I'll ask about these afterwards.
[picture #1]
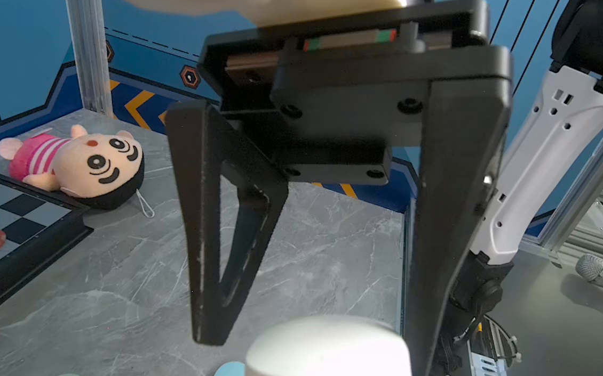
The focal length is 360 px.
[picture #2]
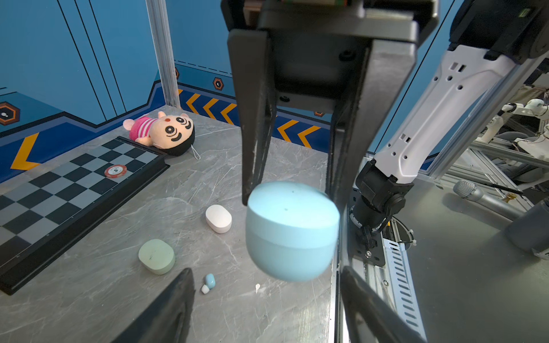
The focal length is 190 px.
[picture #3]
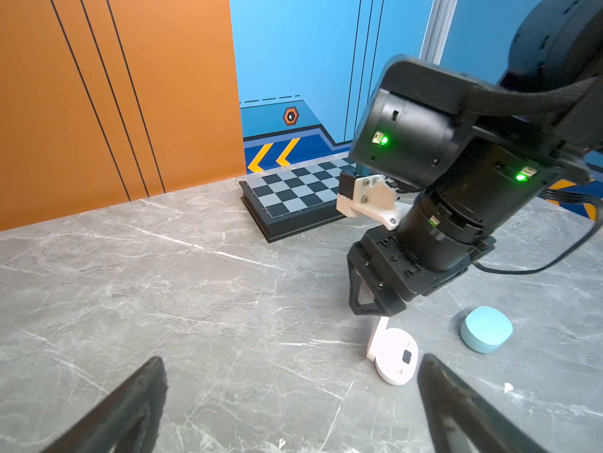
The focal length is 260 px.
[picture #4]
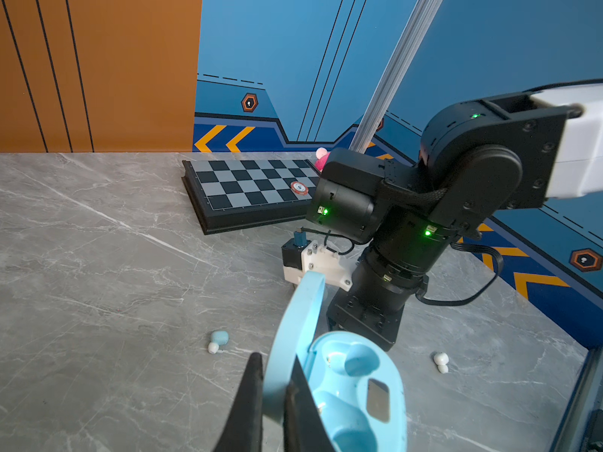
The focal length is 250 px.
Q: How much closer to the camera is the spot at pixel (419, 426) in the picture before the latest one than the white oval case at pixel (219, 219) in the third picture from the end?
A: 0.124 meters
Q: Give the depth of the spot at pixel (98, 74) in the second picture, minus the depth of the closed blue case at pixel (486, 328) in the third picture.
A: 0.243 meters
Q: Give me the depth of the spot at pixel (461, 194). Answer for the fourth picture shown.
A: 0.183 meters
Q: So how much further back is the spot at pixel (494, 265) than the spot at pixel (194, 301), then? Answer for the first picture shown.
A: 0.263 meters
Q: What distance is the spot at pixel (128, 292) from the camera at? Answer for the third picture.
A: 0.363 meters
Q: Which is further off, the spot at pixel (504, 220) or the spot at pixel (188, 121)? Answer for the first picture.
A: the spot at pixel (504, 220)
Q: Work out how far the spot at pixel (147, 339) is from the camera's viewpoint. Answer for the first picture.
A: 0.409 meters
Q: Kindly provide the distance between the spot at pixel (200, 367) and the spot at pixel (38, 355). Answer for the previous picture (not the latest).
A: 0.193 meters
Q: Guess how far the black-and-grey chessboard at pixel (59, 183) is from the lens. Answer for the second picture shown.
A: 0.380 meters
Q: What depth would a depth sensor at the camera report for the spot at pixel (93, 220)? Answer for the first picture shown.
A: 0.544 meters
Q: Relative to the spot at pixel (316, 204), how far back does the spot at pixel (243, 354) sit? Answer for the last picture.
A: 0.071 meters
